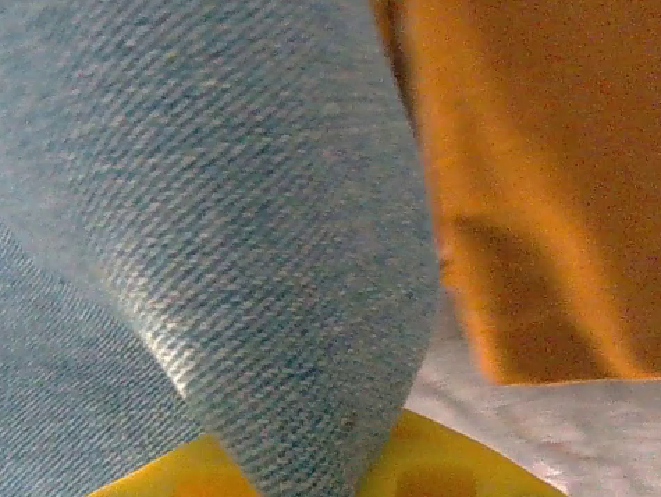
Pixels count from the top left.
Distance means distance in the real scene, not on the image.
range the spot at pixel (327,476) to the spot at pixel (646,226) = 171 millimeters.
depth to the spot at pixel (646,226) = 190 millimeters.
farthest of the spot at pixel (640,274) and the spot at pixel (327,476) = The spot at pixel (640,274).
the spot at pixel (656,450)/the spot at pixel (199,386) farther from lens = The spot at pixel (656,450).
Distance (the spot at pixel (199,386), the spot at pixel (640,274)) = 181 millimeters.
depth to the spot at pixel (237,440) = 62 millimeters.
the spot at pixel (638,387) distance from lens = 225 millimeters.
